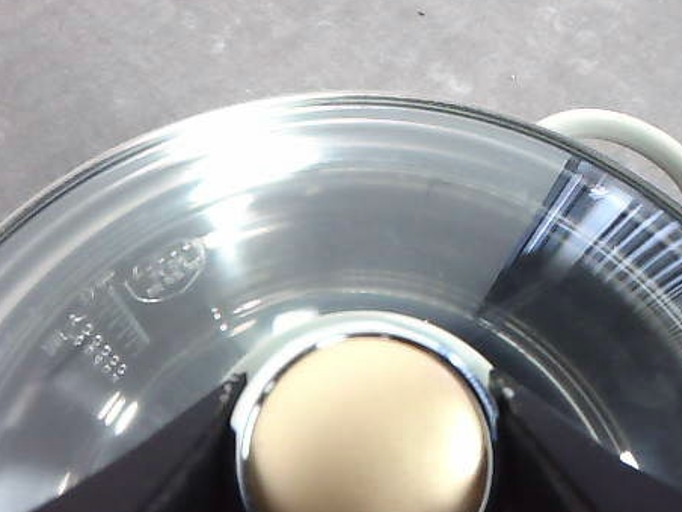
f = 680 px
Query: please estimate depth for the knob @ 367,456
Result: 0.106m.
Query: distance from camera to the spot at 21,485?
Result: 0.197m.
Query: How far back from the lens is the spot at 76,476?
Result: 0.212m.
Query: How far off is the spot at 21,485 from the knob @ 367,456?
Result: 0.135m.
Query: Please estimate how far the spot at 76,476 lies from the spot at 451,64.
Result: 0.297m.
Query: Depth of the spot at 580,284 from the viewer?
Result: 0.216m.
